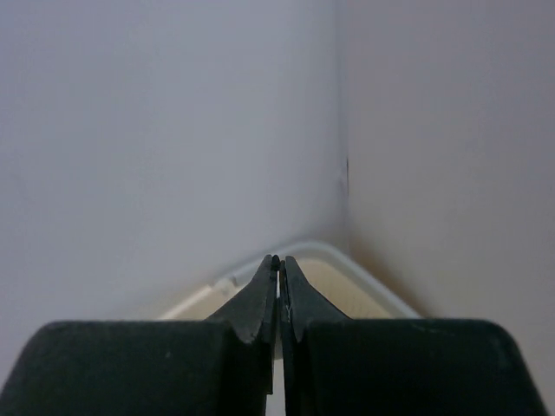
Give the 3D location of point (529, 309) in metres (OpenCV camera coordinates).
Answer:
(0.177, 0.071, 0.241)

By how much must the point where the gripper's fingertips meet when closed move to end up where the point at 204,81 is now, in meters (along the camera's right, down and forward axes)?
(-0.054, -0.117, 0.098)

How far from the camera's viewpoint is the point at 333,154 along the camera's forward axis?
0.35 meters

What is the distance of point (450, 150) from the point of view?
23.9 cm

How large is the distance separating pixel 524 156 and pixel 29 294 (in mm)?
380

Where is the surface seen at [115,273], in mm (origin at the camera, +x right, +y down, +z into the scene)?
(-152, 58, 311)

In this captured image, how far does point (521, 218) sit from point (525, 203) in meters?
0.01

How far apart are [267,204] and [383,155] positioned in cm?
12.1

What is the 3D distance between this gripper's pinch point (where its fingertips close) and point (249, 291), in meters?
0.05

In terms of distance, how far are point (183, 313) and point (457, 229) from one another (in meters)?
0.28

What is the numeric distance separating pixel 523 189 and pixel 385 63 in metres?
0.13

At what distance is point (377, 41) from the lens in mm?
253

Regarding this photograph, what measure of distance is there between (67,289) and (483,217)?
344mm

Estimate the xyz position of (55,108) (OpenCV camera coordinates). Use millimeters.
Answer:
(-142, -64, 213)

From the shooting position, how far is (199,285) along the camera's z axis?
0.37m

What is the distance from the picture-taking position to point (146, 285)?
0.34 m

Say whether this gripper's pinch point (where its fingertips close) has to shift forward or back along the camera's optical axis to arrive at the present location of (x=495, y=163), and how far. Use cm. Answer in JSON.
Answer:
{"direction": "forward", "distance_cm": 6.6}

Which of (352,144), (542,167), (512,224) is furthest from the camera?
(352,144)

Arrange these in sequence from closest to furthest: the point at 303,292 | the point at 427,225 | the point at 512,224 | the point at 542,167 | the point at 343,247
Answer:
the point at 303,292, the point at 542,167, the point at 512,224, the point at 427,225, the point at 343,247

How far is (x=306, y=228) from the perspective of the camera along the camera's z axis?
394mm

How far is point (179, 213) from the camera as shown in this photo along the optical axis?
304mm

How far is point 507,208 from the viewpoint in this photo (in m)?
0.22

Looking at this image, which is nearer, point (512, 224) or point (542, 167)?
point (542, 167)

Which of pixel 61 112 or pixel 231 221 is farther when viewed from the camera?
pixel 231 221

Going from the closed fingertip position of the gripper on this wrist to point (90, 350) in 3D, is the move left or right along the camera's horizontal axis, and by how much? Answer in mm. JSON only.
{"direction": "left", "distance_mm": 16}

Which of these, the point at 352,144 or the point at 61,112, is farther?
the point at 352,144

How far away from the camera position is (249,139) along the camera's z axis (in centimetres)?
29.2
